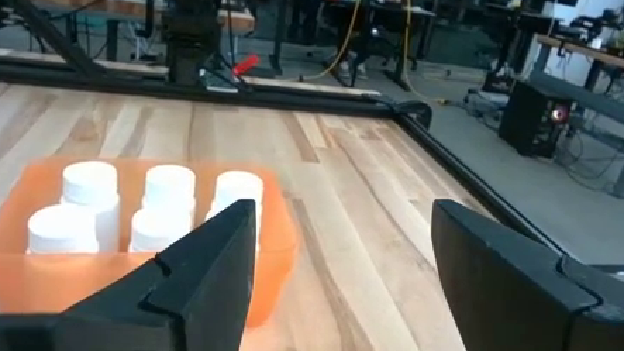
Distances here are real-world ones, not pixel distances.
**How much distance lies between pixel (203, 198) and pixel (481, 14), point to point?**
4.49 meters

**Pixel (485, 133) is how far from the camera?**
3.85 meters

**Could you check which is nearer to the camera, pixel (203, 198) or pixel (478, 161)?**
pixel (203, 198)

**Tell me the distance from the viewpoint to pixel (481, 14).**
4.25 meters

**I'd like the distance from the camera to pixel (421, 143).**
0.73 meters

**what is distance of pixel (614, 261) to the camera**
2.31 meters

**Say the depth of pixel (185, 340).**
0.06 meters

